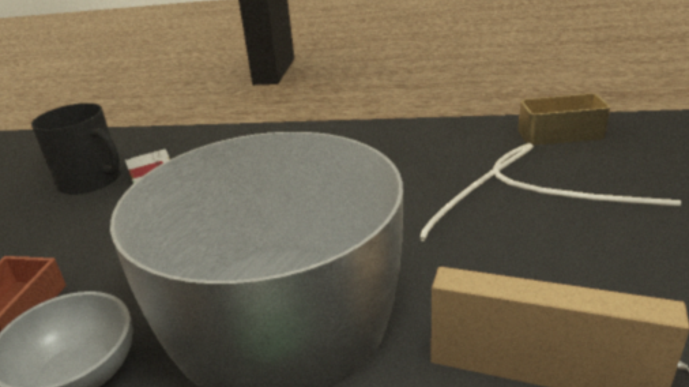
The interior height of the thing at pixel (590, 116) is 4 cm.
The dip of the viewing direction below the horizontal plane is 30 deg.
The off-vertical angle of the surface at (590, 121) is 0 deg.
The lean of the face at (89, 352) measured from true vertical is 90 deg.
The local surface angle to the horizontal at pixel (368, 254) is 89 deg.
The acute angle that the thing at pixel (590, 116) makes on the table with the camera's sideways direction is 1 deg.
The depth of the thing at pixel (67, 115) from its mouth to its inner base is 8 cm.
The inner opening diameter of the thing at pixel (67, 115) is 8 cm.
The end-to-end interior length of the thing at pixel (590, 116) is 8 cm.
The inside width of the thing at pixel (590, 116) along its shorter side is 4 cm.
